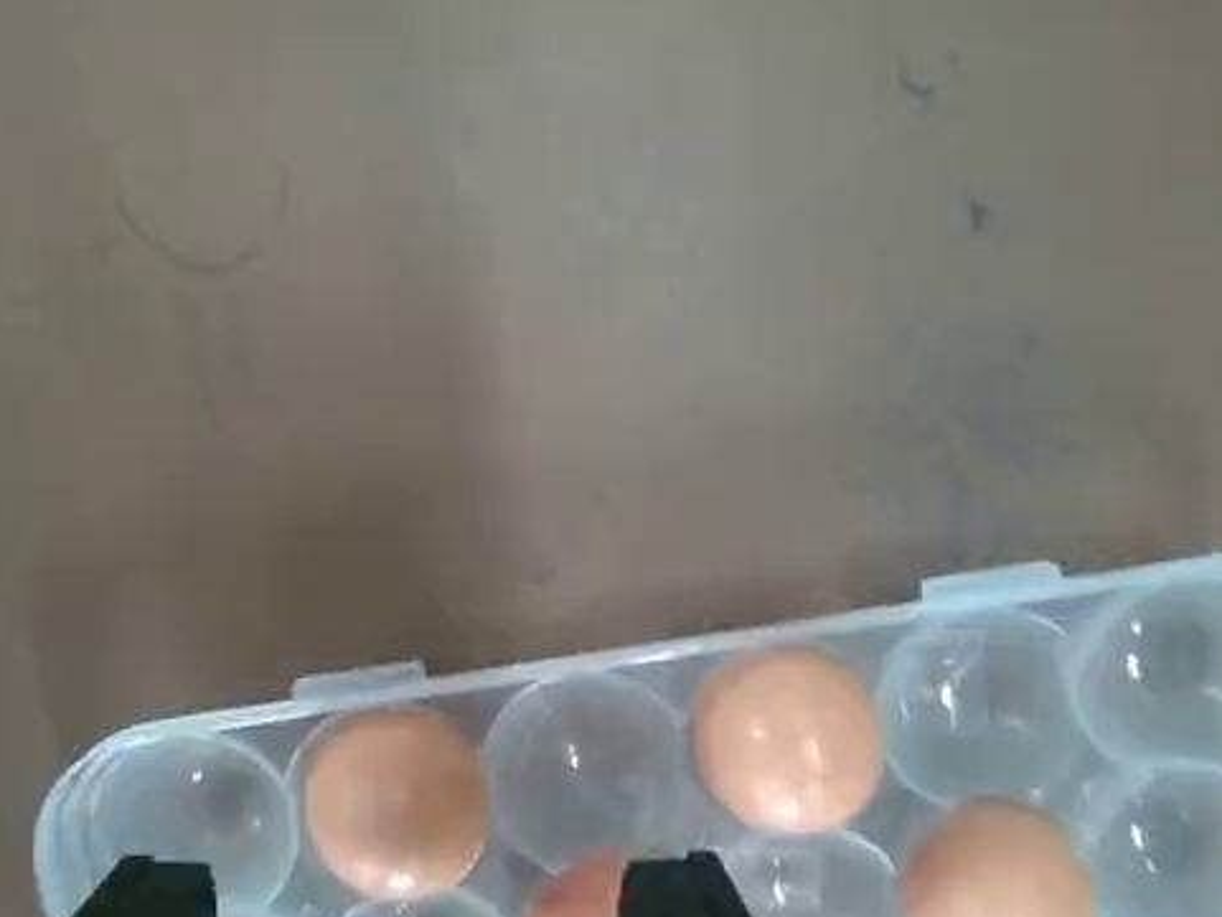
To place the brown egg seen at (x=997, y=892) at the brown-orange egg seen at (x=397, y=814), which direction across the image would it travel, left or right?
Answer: left
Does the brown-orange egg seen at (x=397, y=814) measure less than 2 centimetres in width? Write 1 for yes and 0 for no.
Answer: 0
